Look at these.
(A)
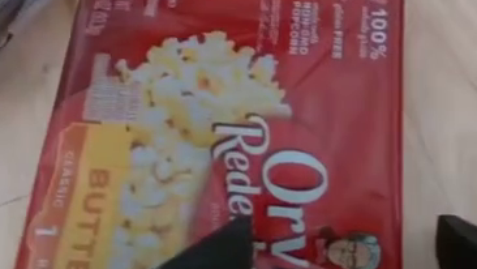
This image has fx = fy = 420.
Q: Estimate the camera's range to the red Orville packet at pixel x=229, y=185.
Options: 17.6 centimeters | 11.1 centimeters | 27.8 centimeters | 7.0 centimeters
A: 11.1 centimeters
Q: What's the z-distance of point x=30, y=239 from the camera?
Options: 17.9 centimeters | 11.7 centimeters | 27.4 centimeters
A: 11.7 centimeters
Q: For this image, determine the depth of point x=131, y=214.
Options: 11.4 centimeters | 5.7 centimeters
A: 11.4 centimeters
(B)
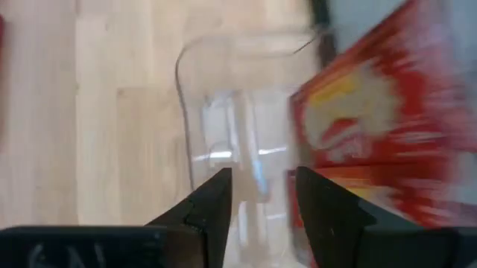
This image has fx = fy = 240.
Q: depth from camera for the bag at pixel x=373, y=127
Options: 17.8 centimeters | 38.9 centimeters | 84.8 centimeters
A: 17.8 centimeters
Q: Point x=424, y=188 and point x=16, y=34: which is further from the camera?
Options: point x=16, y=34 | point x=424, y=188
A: point x=16, y=34
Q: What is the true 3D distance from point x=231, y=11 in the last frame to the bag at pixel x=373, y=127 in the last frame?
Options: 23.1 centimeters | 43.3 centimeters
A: 23.1 centimeters
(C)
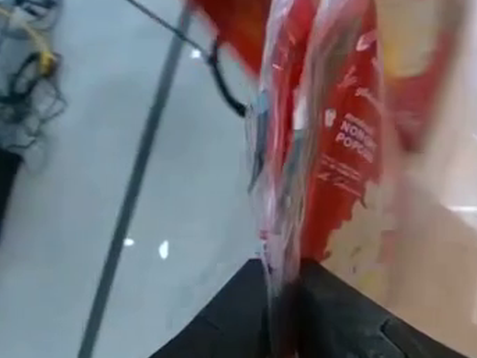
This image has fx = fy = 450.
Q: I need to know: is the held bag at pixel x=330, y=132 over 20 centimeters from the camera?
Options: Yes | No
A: No
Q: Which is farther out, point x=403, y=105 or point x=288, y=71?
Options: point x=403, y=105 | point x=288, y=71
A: point x=403, y=105
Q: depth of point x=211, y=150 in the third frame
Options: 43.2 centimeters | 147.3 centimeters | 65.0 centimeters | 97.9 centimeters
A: 147.3 centimeters
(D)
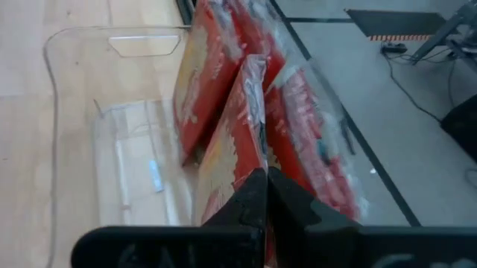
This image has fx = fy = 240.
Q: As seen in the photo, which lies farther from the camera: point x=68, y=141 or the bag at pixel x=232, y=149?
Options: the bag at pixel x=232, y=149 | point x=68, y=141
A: point x=68, y=141
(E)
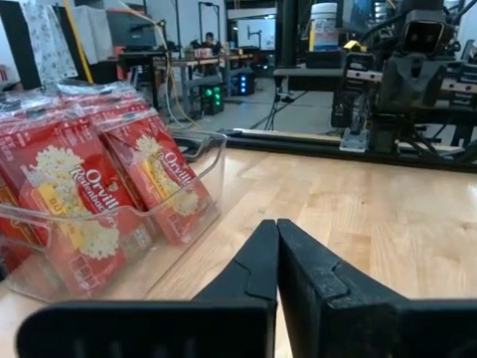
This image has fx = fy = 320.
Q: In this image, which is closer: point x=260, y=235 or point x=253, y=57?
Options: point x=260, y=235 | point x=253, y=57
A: point x=260, y=235
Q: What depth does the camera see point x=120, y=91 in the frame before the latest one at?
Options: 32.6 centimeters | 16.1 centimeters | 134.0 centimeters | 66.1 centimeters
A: 32.6 centimeters
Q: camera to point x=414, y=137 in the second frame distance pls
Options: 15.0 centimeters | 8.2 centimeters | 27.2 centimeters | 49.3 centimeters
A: 15.0 centimeters
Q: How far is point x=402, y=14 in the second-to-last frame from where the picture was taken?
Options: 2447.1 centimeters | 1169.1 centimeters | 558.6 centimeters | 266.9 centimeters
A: 266.9 centimeters
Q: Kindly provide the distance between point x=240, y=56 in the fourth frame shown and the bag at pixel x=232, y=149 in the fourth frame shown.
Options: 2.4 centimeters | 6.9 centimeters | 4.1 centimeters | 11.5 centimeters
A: 6.9 centimeters
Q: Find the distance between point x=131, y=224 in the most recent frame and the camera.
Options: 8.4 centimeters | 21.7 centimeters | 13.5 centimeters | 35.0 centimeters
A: 35.0 centimeters
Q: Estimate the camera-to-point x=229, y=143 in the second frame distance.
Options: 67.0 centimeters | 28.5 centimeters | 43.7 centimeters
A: 28.5 centimeters
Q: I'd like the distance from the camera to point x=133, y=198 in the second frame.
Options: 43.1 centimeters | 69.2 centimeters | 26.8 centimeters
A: 26.8 centimeters
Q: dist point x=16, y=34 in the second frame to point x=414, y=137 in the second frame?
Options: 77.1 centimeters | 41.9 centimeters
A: 41.9 centimeters
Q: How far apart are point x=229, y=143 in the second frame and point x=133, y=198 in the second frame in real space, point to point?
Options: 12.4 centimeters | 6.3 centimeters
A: 12.4 centimeters
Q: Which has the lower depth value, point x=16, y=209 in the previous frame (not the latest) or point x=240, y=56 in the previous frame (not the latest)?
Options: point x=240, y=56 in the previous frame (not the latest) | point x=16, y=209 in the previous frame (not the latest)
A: point x=240, y=56 in the previous frame (not the latest)
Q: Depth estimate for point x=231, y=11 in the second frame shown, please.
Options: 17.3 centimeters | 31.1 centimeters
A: 31.1 centimeters
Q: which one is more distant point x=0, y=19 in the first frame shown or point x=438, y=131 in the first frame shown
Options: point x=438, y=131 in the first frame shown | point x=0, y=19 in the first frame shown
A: point x=0, y=19 in the first frame shown
